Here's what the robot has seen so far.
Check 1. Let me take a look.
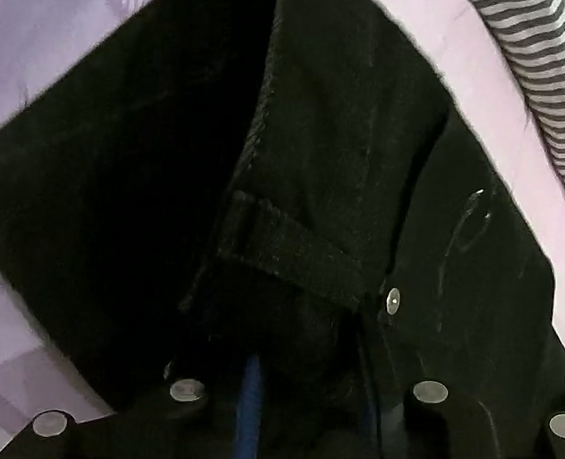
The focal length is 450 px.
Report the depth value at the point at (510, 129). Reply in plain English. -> The range from the camera to the point at (510, 129) is 40.6 cm.
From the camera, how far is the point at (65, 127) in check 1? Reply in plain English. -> The point at (65, 127) in check 1 sits 12.1 cm from the camera.
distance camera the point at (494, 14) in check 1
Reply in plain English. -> The point at (494, 14) in check 1 sits 38.0 cm from the camera.
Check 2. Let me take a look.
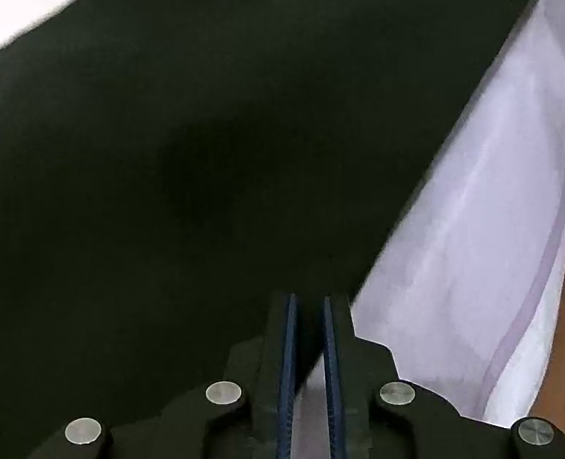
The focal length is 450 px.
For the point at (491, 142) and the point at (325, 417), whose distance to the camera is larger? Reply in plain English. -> For the point at (491, 142) versus the point at (325, 417), the deeper object is the point at (491, 142).
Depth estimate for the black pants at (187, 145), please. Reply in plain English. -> Looking through the camera, the black pants at (187, 145) is about 15.5 cm away.
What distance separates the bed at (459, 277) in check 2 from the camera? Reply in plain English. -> From where the picture was taken, the bed at (459, 277) in check 2 is about 14.0 cm away.
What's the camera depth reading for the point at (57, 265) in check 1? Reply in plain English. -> The camera is separated from the point at (57, 265) in check 1 by 12.0 cm.
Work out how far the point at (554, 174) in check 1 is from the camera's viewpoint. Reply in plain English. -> The estimated depth of the point at (554, 174) in check 1 from the camera is 50.5 cm.
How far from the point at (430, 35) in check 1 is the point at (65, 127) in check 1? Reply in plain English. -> The direct distance between the point at (65, 127) in check 1 and the point at (430, 35) in check 1 works out to 28.8 cm.
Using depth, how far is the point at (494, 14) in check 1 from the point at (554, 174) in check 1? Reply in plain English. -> The estimated distance from the point at (554, 174) in check 1 to the point at (494, 14) in check 1 is 23.7 cm.
